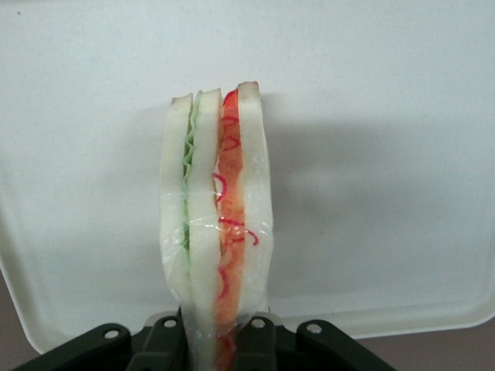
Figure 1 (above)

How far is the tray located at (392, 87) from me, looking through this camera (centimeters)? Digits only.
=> 21.3
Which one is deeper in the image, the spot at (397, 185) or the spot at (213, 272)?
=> spot at (397, 185)
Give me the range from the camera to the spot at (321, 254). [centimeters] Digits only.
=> 24.8
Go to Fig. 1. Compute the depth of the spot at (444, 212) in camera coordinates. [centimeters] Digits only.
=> 24.2
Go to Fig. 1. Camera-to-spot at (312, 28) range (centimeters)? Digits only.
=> 20.0
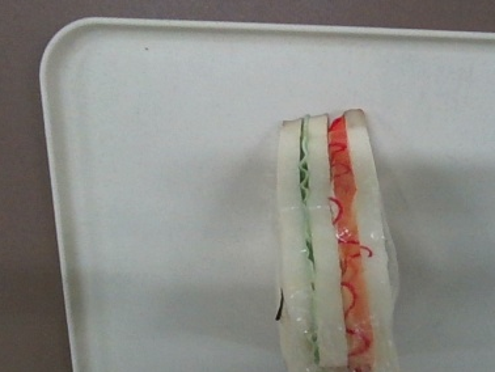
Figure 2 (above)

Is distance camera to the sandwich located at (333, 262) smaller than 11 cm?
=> no
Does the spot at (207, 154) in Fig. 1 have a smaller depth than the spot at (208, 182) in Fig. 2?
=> yes
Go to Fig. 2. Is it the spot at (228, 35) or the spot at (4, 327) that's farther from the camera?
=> spot at (4, 327)
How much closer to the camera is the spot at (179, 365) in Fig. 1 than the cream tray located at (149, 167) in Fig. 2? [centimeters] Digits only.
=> 19.6
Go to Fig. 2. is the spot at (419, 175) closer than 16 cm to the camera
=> no
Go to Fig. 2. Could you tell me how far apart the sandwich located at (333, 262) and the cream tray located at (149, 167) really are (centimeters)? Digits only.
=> 12.8
